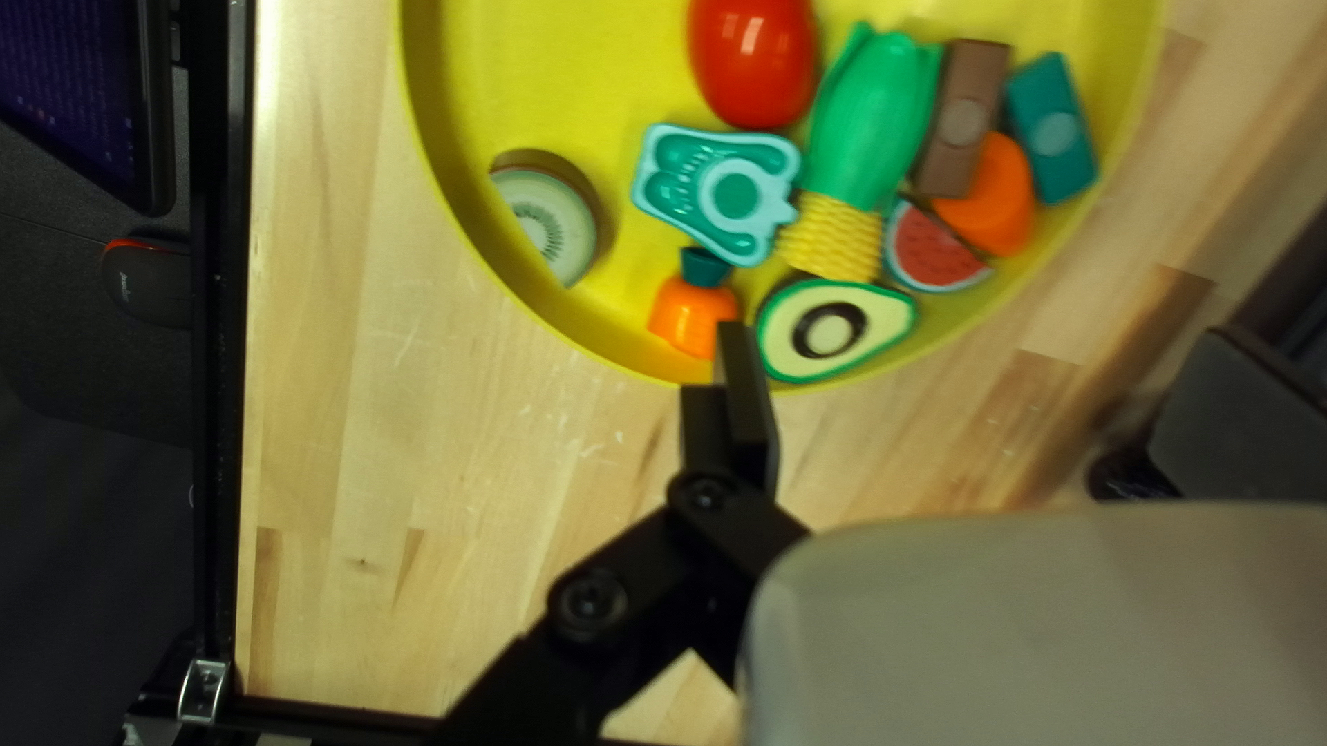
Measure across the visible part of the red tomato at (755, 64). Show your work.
Actual size ≈ 4.1 cm
Endpoints: (691, 64), (815, 64)
Apparent size = 815 - 691 = 124 px
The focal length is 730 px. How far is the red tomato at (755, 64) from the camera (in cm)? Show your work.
Depth = focal length · actual size / apparent size = 730 · 4.1 / 124 = 24.1 cm
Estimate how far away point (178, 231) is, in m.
0.511
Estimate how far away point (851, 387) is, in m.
0.340
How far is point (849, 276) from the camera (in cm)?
26.4
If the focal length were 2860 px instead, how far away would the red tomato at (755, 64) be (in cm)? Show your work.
Depth = focal length · actual size / apparent size = 2860 · 4.1 / 124 = 94.6 cm
